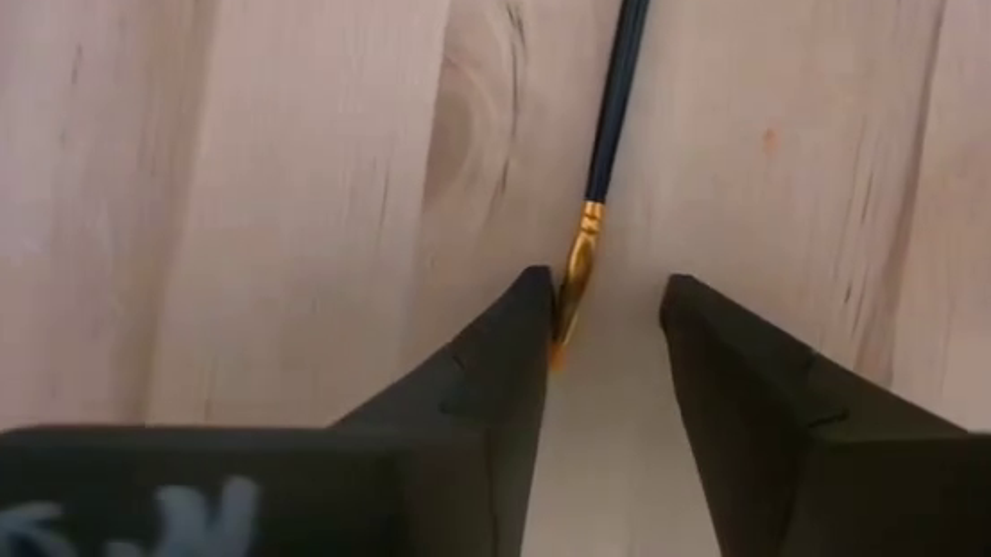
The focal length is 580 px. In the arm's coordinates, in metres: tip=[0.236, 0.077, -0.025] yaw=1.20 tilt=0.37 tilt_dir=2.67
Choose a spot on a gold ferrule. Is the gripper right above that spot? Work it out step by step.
Gold ferrule: pixel (581, 251)
Where the gripper would land: (617, 335)
Offset right in the image ≈ -0.008 m
Offset up in the image ≈ 0.015 m
Image right, in the arm's axes = (cos(yaw), sin(yaw)) = (cos(1.20), sin(1.20)) = (0.362, 0.932)
Image up, in the arm's axes = (-sin(yaw), cos(yaw)) = (-0.932, 0.362)
Move = offset right * image right + offset up * image up = -0.008 * (0.362, 0.932) + 0.015 * (-0.932, 0.362) = (-0.017, -0.002) m
Goal = tip + move = (0.236, 0.077) + (-0.017, -0.002) = (0.219, 0.075) m
Length of the move = sqrt((-0.017)^2 + (-0.002)^2) = 0.017 m
Lined up (within 0.02 m)? 0.017 < 0.02, so yes
